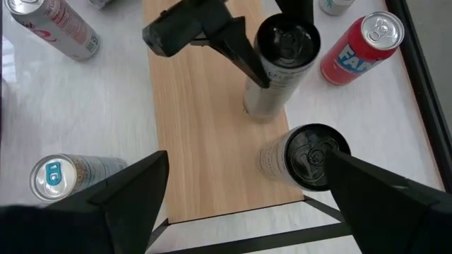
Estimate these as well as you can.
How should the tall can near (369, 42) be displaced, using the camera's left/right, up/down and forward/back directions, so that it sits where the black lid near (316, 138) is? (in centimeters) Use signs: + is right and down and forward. (-11, +12, -10)
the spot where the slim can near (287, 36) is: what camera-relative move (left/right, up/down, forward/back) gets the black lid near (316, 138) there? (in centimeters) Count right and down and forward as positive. (-2, -9, +1)
